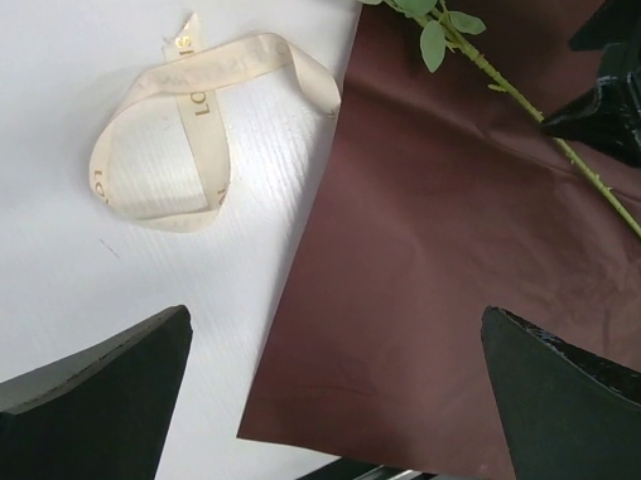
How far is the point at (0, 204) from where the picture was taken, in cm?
29.9 centimeters.

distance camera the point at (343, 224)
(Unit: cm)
35.8 centimeters.

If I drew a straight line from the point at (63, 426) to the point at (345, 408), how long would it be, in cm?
31.5 centimeters.

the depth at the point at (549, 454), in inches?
3.9 inches.

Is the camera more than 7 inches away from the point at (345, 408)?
Yes.

